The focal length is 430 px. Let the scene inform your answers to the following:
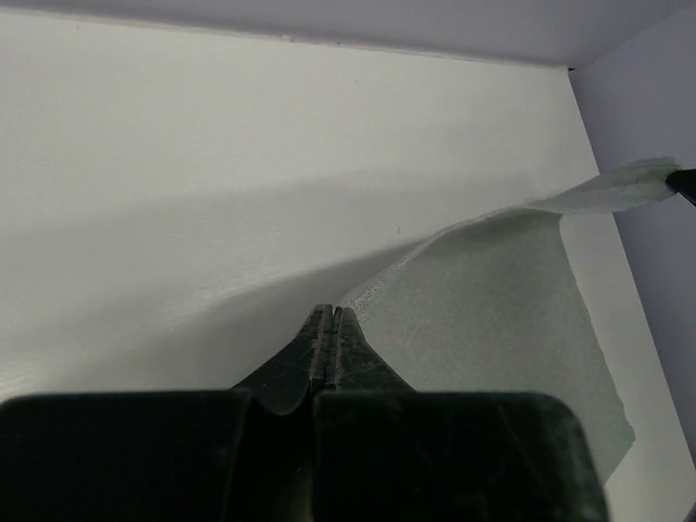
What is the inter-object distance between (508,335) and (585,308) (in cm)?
17.8

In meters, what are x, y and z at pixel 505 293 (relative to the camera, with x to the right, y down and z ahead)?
(0.176, 0.030, 0.486)

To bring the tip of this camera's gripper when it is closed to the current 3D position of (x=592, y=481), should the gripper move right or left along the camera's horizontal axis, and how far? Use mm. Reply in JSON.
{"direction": "right", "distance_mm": 24}

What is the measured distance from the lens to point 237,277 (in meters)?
0.32

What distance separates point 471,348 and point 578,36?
46.0cm

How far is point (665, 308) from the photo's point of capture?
2.228 feet

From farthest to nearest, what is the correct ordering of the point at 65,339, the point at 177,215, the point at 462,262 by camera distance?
1. the point at 462,262
2. the point at 177,215
3. the point at 65,339

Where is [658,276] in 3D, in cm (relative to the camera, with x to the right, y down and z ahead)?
(49.5, 1.5, 67.7)

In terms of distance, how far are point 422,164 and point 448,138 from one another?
6.2 centimetres

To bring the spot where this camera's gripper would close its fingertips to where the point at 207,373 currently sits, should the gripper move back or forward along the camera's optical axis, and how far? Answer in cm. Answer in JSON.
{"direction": "forward", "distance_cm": 14.4}

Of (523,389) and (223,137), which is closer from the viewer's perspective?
(223,137)

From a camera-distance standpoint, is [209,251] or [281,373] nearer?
[281,373]

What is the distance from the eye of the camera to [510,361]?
471 millimetres

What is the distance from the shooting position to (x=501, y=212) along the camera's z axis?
0.51 metres

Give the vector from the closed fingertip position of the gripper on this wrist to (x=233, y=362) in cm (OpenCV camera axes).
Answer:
(-7.9, 5.2, 15.5)

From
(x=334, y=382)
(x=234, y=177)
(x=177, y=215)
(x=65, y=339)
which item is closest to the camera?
(x=334, y=382)

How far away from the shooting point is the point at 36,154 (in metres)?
0.26

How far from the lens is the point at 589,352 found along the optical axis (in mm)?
562

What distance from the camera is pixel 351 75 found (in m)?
0.42

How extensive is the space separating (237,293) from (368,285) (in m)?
0.12

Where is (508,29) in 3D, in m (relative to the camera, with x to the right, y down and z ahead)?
(0.186, -0.280, 0.497)

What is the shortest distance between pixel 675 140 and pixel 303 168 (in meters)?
0.60

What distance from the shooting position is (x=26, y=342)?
9.50 inches

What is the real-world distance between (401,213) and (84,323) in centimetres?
28.5

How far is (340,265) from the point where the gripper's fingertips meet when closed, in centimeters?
22.3

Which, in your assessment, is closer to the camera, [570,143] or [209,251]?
[209,251]

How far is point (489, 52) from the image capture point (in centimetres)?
54.9
